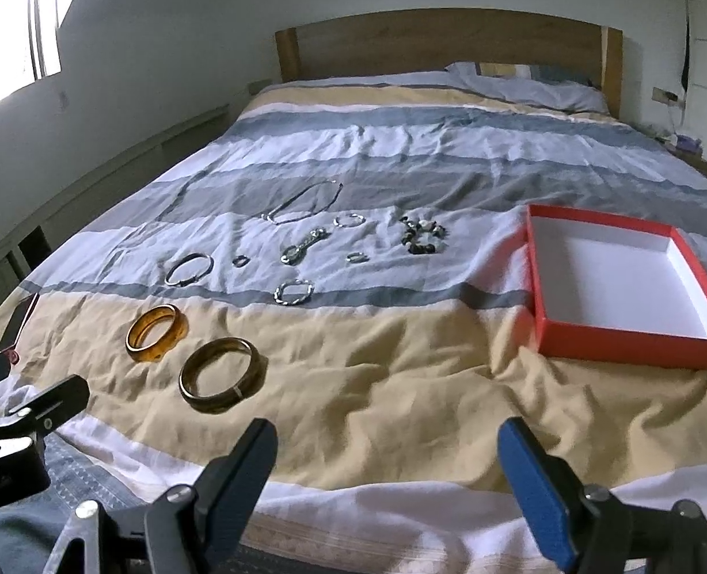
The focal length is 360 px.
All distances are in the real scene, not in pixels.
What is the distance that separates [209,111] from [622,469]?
7.522ft

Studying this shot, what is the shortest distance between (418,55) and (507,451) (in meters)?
1.89

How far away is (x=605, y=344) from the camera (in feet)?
0.70

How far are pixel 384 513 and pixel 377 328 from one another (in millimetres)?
154

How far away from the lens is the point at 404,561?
134 millimetres

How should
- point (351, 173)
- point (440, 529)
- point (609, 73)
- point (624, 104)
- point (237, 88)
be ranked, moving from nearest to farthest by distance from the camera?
point (440, 529)
point (351, 173)
point (609, 73)
point (624, 104)
point (237, 88)

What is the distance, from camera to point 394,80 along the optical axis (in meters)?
1.38

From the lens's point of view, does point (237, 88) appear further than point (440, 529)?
Yes

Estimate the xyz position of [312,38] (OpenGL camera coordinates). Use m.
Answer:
(-0.258, 1.372, -1.579)

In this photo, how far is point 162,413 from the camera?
0.804ft

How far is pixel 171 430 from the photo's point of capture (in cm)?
23.0

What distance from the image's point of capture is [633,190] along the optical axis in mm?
472

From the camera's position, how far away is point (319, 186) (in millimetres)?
585

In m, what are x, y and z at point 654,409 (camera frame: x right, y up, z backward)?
(0.213, -0.081, -0.171)

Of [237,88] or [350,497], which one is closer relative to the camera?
[350,497]

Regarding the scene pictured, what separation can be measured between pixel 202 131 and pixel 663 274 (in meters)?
2.17

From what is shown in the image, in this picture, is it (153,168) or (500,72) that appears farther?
(153,168)

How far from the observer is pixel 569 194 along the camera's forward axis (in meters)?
0.46

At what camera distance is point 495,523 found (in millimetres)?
154

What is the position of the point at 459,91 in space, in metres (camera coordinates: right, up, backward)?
(0.418, 0.836, -1.273)

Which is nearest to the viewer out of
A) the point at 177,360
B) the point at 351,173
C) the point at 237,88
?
the point at 177,360

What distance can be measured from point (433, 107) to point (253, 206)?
2.938 feet

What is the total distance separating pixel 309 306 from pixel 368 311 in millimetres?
57
